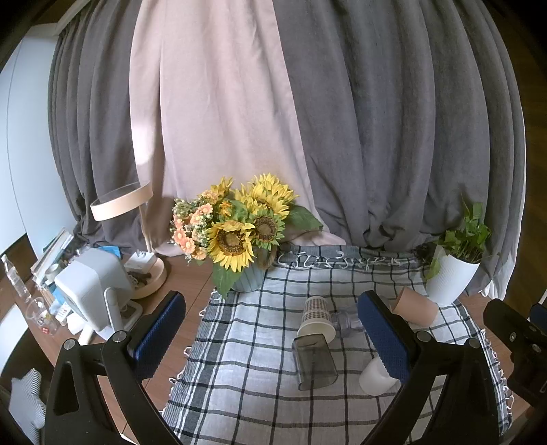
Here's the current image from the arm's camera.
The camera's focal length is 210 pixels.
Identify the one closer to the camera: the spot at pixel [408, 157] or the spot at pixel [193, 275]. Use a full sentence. In the comparison between the spot at pixel [408, 157] and the spot at pixel [193, 275], the closer to the camera is the spot at pixel [408, 157].
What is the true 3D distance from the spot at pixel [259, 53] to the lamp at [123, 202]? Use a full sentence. The distance from the spot at pixel [259, 53] to the lamp at [123, 202] is 442 millimeters.
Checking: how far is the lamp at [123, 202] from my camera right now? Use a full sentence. The lamp at [123, 202] is at a depth of 367 millimeters.
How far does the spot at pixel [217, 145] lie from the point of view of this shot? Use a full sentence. The camera is separated from the spot at pixel [217, 145] by 473 millimeters.
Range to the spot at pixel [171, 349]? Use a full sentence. The estimated depth of the spot at pixel [171, 349] from the camera is 358 millimeters.
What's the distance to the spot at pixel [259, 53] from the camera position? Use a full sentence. Relative to the camera, the spot at pixel [259, 53] sits at a depth of 341 millimeters.
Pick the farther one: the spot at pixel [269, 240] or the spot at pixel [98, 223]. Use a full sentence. As for the spot at pixel [269, 240] and the spot at pixel [98, 223], the farther away is the spot at pixel [98, 223].
